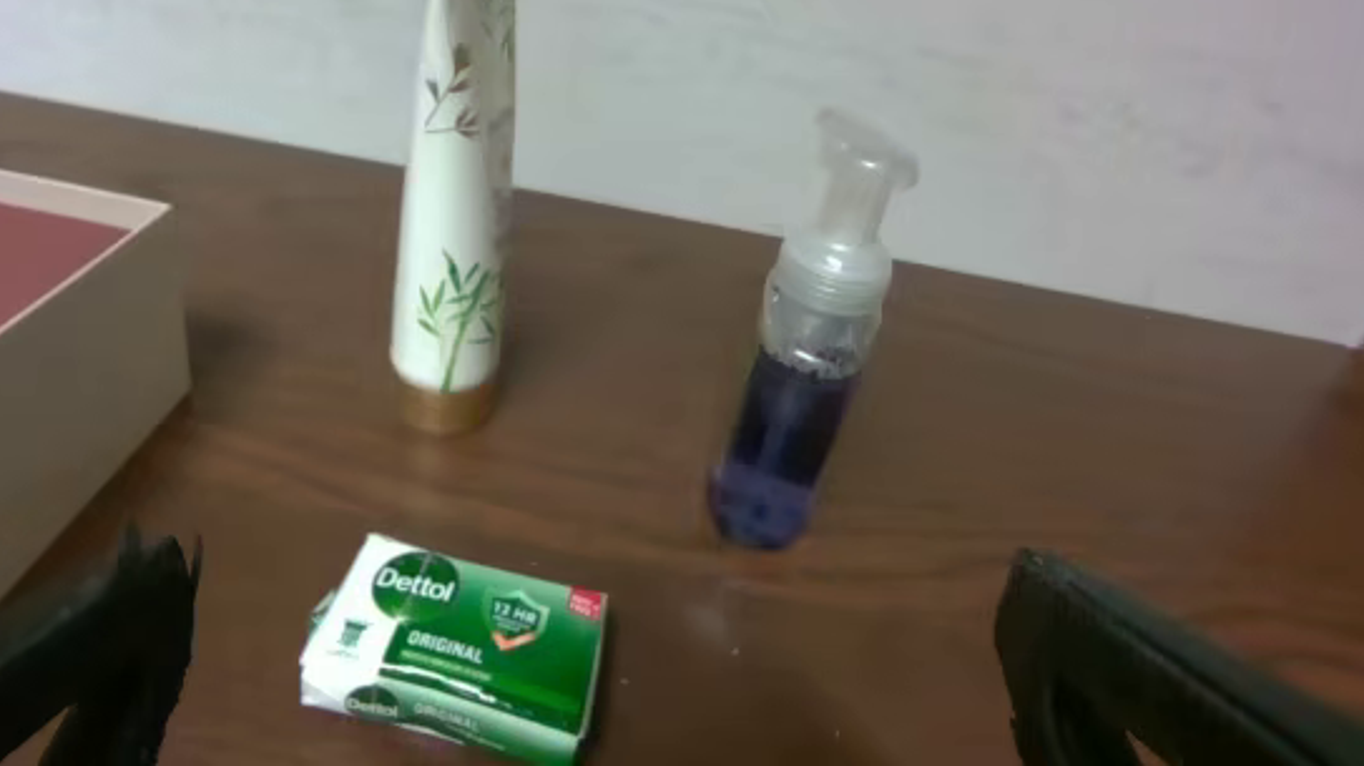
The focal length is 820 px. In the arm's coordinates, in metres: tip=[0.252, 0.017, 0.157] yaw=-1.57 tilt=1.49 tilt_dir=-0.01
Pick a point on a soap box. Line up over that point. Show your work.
Soap box: pixel (453, 651)
Spot straight below the gripper: below the image
Gap right in the image ≈ -0.028 m
Gap up in the image ≈ 0.098 m
Image right, in the arm's axes = (cos(yaw), sin(yaw)) = (cos(-1.57), sin(-1.57)) = (0.001, -1.000)
Image up, in the arm's axes = (-sin(yaw), cos(yaw)) = (1.000, 0.001)
Move = gap right · image right + gap up · image up = -0.028 · (0.001, -1.000) + 0.098 · (1.000, 0.001) = (0.098, 0.028) m
New position = tip + move = (0.252, 0.017) + (0.098, 0.028) = (0.350, 0.045) m
Length of the move = √(0.098² + 0.028²) = 0.102 m
Lined up to begin with (within 0.02 m)? 0.102 ≥ 0.02, so no
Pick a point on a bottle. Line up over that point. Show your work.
Bottle: pixel (832, 267)
Spot straight below the gripper: below the image
Gap right in the image ≈ 0.087 m
Gap up in the image ≈ 0.193 m
Image right, in the arm's axes = (cos(yaw), sin(yaw)) = (cos(-1.57), sin(-1.57)) = (0.001, -1.000)
Image up, in the arm's axes = (-sin(yaw), cos(yaw)) = (1.000, 0.001)
Move = gap right · image right + gap up · image up = 0.087 · (0.001, -1.000) + 0.193 · (1.000, 0.001) = (0.193, -0.087) m
New position = tip + move = (0.252, 0.017) + (0.193, -0.087) = (0.445, -0.070) m
Length of the move = √(0.193² + (-0.087)²) = 0.212 m
Lined up to begin with (within 0.02 m)? 0.212 ≥ 0.02, so no
